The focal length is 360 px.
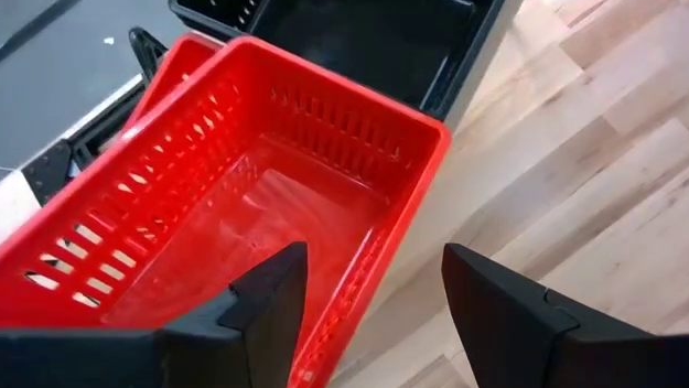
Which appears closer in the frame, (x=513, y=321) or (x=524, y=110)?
(x=513, y=321)

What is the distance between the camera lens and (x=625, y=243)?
340mm

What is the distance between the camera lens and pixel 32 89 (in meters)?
1.476

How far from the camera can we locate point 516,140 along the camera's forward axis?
370 millimetres

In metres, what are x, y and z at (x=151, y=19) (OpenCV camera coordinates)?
(-0.791, -0.718, 1.472)

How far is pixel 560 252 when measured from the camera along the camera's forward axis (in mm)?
348

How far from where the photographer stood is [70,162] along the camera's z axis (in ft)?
1.312

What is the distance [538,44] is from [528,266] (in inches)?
9.33

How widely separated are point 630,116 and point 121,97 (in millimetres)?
549

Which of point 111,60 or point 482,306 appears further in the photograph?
point 111,60

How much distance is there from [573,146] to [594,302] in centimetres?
15.6

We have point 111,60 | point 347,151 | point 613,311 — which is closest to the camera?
point 347,151

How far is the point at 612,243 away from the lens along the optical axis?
0.342 metres

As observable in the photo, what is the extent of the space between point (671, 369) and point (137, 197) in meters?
0.199

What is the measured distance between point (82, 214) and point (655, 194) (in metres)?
0.460

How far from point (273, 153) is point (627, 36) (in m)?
0.395

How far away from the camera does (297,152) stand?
0.764ft

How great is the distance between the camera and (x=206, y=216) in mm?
219

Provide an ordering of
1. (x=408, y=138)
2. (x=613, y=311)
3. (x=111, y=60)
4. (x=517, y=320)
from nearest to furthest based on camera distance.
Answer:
1. (x=517, y=320)
2. (x=408, y=138)
3. (x=613, y=311)
4. (x=111, y=60)

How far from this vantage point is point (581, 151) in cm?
35.9

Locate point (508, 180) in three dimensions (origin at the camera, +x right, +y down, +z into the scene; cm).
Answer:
(17.0, -1.4, 36.5)

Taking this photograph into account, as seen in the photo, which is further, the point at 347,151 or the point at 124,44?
the point at 124,44

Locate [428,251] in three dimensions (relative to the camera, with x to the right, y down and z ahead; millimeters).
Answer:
(87, 60, 366)
